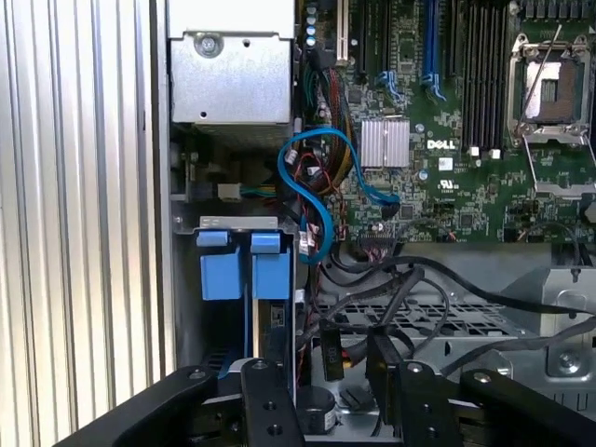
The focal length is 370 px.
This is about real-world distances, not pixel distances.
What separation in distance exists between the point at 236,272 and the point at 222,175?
0.09 metres

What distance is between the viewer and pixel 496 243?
36.4 centimetres

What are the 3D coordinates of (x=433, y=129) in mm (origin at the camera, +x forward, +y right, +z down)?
(339, 126, -91)

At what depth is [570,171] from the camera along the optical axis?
1.141 feet

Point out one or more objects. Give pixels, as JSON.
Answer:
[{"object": "blue cable", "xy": [308, 196]}]

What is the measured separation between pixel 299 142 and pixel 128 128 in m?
0.17

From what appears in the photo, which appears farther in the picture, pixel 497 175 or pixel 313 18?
pixel 497 175

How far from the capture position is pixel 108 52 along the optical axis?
343mm

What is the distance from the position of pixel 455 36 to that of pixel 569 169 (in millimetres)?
166

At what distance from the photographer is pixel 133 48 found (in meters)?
0.34

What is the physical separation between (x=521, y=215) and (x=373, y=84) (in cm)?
18.8

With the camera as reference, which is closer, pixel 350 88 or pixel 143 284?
pixel 350 88

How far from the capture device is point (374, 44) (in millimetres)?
330

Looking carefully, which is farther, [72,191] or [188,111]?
[72,191]

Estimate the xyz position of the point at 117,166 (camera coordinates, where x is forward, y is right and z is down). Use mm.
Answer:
(350, -171, -59)

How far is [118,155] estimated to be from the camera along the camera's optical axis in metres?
0.35

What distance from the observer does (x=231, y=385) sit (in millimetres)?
111

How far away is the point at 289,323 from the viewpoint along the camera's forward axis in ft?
0.73
